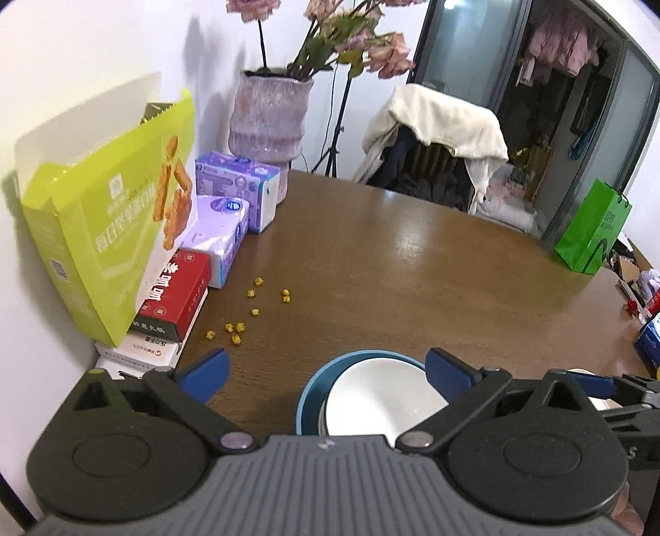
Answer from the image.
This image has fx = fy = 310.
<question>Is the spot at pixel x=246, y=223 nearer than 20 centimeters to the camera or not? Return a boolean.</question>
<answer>False</answer>
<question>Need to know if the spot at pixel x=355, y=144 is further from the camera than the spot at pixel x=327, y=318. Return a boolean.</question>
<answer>True</answer>
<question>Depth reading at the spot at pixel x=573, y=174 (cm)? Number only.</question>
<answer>262.7</answer>
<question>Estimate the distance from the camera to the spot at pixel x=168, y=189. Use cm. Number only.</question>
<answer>27.0</answer>
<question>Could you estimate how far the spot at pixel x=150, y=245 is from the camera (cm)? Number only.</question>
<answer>26.2</answer>
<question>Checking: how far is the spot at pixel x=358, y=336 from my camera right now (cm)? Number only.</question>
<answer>38.1</answer>
